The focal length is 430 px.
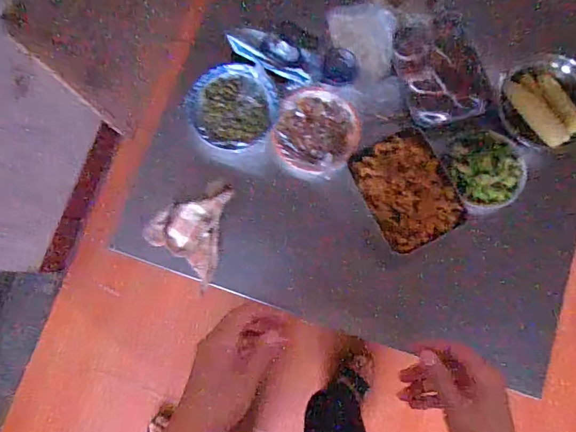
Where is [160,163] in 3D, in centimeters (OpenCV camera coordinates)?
(-27.6, -11.3, 92.1)

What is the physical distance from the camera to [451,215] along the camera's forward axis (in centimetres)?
94.5

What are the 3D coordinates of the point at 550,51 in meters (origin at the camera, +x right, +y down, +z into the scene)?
(0.571, -0.358, 0.927)

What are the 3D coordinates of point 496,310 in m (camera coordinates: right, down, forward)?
(0.426, 0.193, 0.873)

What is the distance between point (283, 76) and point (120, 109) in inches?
14.36

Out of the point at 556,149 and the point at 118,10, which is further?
the point at 556,149

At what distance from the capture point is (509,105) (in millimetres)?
961

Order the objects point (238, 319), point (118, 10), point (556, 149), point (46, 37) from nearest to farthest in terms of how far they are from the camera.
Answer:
point (238, 319)
point (46, 37)
point (118, 10)
point (556, 149)

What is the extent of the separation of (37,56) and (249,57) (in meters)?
0.432

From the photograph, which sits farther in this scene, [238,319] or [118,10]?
[118,10]

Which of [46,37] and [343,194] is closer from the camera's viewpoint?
[46,37]

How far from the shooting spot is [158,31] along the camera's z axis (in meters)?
0.921

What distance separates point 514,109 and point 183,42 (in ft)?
2.485

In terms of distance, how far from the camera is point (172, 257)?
91.8 centimetres

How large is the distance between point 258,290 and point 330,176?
305mm

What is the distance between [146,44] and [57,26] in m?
0.184

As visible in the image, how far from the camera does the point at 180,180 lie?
0.934 metres

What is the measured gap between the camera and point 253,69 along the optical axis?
971 millimetres

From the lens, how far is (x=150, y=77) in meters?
0.922

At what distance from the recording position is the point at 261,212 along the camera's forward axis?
95.0 centimetres

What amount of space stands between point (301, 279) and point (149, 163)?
41.7 centimetres

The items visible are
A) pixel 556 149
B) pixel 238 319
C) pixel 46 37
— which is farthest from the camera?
pixel 556 149

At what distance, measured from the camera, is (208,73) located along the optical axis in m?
0.969
